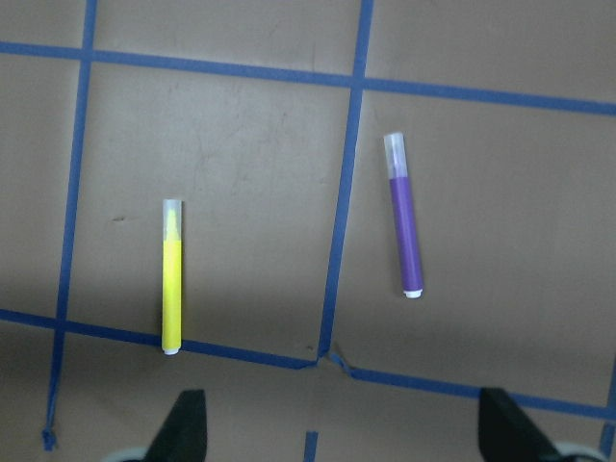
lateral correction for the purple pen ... 64 millimetres to the right.
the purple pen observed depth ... 361 millimetres.
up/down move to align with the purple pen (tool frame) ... 49 millimetres up.
